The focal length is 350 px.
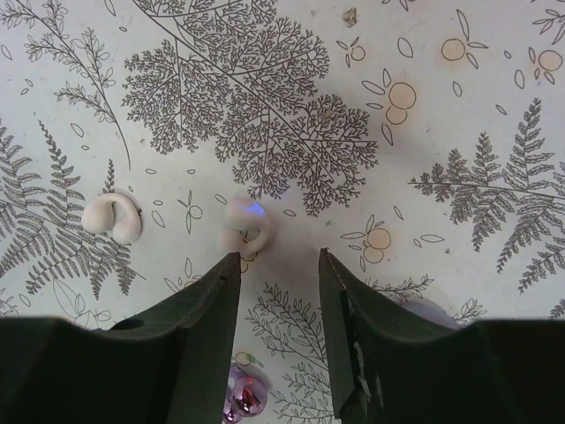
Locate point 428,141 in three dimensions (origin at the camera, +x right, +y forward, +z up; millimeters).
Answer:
(59, 140, 30)

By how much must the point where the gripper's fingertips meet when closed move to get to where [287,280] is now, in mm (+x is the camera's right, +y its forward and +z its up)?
(4, 16, -11)

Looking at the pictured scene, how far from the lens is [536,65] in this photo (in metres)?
0.127

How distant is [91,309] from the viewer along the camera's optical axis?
0.193m

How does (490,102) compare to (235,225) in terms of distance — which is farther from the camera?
(235,225)

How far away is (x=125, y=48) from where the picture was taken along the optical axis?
0.157 meters

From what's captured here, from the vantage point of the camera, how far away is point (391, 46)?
0.135 meters

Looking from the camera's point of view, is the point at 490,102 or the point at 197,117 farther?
the point at 197,117

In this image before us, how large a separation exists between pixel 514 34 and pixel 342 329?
12.4 centimetres

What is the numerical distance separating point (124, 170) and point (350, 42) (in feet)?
0.392

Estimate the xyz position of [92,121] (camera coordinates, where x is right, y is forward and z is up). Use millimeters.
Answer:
(-93, 168, 46)

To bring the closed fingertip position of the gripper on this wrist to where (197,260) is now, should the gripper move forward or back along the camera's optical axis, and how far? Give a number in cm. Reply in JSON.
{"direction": "forward", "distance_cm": 2.3}

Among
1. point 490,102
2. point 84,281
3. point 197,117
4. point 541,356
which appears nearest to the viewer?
point 541,356

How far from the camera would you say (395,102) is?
0.456ft

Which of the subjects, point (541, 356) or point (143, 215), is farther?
point (143, 215)

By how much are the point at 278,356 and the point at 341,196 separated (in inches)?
3.43

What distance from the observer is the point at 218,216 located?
0.165 m

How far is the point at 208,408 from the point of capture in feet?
0.281

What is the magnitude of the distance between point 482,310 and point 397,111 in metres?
0.093

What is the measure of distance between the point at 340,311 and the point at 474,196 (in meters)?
0.086

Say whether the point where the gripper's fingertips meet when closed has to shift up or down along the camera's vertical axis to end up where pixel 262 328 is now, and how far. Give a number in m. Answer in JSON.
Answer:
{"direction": "down", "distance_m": 0.037}

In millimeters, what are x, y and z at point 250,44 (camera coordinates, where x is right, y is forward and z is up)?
(-14, 146, 72)

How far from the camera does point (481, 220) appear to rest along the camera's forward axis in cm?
14.2

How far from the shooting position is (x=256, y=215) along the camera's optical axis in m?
0.160

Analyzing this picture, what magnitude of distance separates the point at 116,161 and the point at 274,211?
83 mm

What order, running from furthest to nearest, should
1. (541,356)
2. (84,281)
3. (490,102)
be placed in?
(84,281), (490,102), (541,356)

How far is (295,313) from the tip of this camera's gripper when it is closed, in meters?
0.034
